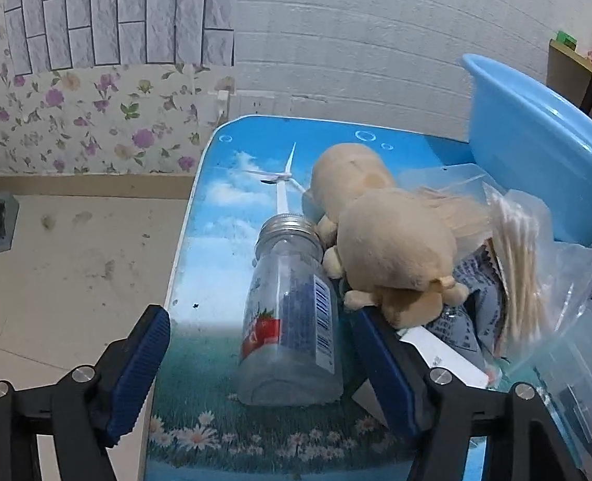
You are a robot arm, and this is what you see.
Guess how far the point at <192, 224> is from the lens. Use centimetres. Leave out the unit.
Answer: 17.8
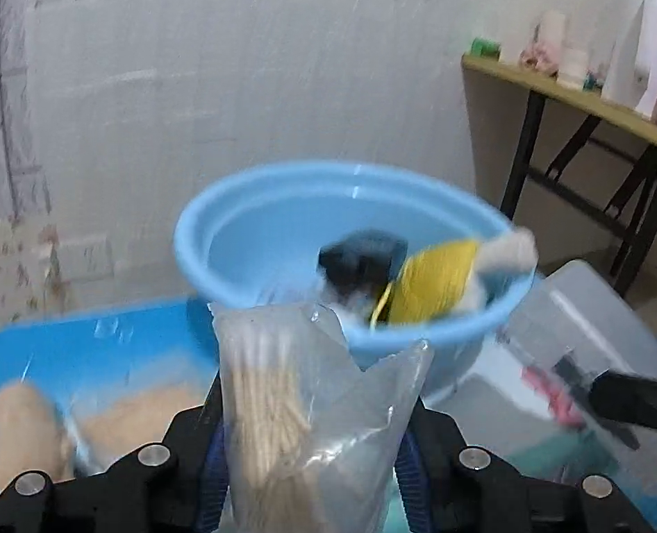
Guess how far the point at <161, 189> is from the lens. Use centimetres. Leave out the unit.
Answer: 77.0
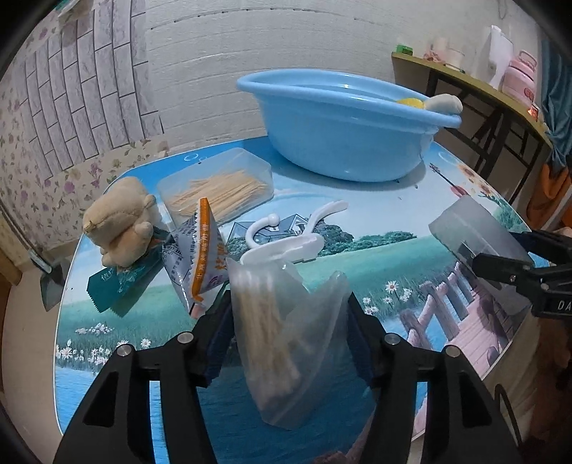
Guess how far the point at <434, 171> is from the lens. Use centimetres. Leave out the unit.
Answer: 24.9
